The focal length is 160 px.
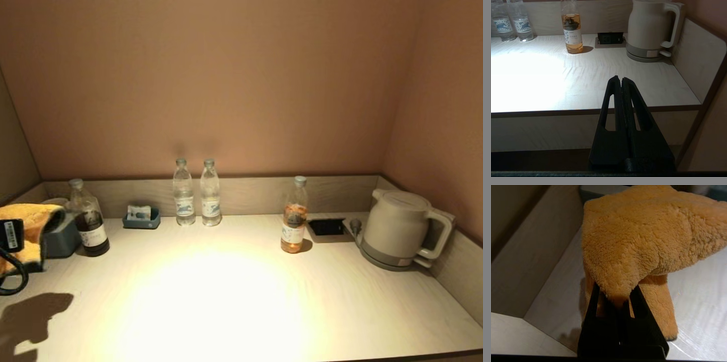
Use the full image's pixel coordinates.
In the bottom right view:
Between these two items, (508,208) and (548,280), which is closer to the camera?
(508,208)

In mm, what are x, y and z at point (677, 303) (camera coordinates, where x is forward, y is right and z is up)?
(338, 142, -62)

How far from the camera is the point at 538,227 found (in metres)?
0.336

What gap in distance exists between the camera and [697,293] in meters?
0.342

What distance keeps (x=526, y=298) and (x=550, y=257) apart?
0.377ft

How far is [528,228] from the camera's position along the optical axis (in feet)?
1.027

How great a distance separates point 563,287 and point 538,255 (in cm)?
9.6

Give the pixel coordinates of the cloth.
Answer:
(638, 241)

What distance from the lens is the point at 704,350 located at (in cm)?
30.2

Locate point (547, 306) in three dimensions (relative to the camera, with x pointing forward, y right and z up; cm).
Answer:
(37.0, -14.5, -7.8)

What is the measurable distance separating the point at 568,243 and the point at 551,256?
65 millimetres

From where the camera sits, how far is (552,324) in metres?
0.353

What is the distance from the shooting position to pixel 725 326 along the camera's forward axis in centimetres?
31.3

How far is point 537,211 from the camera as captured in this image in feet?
1.052

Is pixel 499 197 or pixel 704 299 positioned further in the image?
pixel 704 299

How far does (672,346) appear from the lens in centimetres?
30.9

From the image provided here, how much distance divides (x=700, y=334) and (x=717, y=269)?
14.5cm

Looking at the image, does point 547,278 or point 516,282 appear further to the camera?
point 547,278
